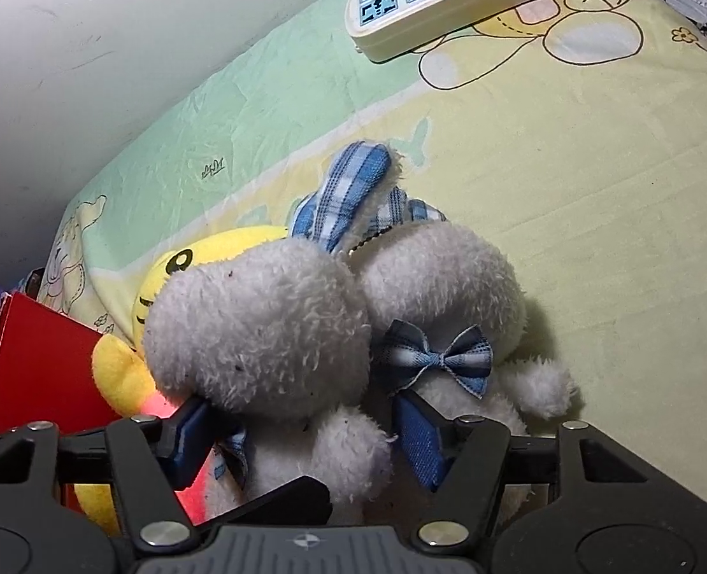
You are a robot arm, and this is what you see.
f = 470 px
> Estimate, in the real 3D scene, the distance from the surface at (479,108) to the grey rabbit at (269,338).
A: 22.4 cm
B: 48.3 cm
A
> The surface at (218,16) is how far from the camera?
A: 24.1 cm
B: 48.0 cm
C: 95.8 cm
B
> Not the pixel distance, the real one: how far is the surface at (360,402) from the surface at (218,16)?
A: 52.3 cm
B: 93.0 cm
A
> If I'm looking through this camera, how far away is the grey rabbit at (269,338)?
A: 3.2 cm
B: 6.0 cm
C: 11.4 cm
C
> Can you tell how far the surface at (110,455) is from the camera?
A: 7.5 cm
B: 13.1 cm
A
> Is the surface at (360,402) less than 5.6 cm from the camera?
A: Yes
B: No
B
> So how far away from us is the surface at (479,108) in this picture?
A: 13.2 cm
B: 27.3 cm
B
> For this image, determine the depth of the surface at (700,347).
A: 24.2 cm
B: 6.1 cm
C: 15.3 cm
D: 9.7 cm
C
